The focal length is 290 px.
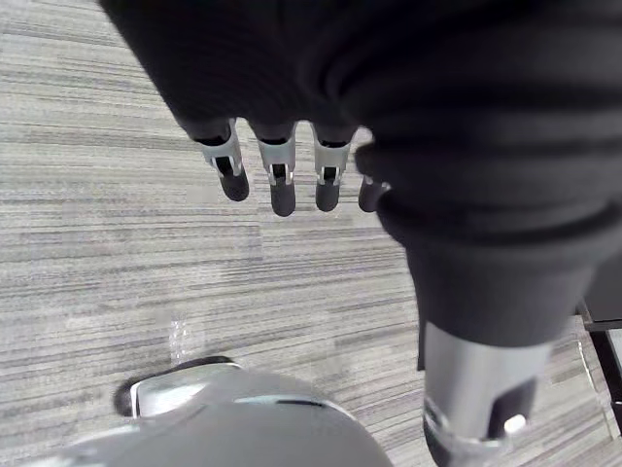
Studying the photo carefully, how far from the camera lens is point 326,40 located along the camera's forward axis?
6.2 cm

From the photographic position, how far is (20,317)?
447 mm

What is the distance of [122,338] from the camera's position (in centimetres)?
48.5

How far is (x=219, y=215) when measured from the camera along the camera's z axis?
58.7 centimetres

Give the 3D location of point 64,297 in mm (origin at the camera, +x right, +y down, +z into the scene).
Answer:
(-404, 83, 472)

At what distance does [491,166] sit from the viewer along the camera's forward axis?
55 mm

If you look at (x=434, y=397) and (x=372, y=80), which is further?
(x=434, y=397)

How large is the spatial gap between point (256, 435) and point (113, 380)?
1.289 ft

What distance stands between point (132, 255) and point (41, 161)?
0.220 m

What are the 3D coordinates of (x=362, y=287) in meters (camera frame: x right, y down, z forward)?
(0.098, 0.096, 0.664)

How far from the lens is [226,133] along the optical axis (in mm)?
127

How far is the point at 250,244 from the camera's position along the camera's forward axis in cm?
59.4

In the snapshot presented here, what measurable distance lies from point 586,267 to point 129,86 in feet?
2.471

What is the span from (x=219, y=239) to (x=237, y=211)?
7.0 centimetres

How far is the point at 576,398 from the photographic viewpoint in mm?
852

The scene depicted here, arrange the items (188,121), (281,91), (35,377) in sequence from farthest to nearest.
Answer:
(35,377)
(188,121)
(281,91)

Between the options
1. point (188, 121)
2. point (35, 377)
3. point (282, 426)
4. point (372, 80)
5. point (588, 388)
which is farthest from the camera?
point (588, 388)

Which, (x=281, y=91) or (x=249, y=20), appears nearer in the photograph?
(x=249, y=20)

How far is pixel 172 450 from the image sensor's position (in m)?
0.199

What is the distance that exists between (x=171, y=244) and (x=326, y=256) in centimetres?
30.6

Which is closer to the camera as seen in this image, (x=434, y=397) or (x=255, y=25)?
(x=255, y=25)

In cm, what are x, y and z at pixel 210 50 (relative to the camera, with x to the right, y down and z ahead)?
(-2.7, -4.8, 7.3)
